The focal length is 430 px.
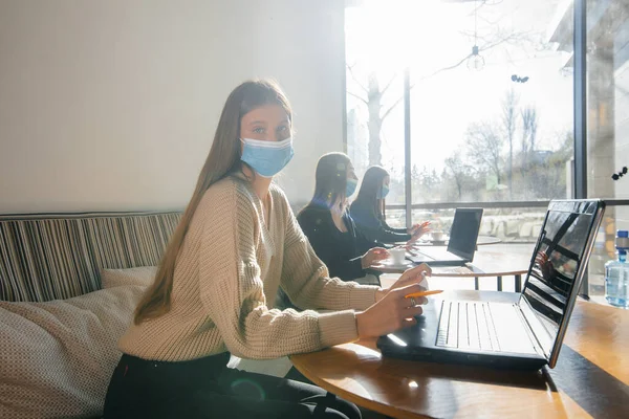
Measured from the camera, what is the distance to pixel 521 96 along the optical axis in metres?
3.88

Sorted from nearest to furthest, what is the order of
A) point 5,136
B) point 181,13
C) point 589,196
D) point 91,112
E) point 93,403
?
point 93,403 < point 5,136 < point 91,112 < point 181,13 < point 589,196

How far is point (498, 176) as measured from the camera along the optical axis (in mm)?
3961

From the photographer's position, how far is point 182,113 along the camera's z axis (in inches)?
87.1

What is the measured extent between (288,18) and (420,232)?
214 cm

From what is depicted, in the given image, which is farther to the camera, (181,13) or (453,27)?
(453,27)

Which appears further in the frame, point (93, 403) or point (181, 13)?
point (181, 13)

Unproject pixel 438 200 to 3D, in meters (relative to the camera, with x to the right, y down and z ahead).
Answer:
(1.17, -0.08, 4.05)

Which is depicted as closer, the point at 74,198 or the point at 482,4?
the point at 74,198

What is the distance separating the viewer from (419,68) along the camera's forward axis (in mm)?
4086

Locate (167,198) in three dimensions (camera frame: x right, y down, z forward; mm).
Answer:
(-719, -54, 2105)

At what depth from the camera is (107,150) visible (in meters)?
1.75

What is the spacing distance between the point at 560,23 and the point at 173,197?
3.66 metres

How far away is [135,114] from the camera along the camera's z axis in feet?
6.21

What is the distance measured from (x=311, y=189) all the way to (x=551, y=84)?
91.3 inches

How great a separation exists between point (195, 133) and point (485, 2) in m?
3.16

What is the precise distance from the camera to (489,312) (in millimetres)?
928

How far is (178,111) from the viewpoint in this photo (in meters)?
2.18

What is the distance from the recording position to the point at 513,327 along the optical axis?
0.82 metres

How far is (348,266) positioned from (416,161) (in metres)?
2.24

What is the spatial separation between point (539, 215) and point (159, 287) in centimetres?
372

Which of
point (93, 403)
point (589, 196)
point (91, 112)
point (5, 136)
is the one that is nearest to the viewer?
point (93, 403)

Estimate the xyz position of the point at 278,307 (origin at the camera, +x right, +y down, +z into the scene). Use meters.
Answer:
(-0.15, 0.41, 1.78)
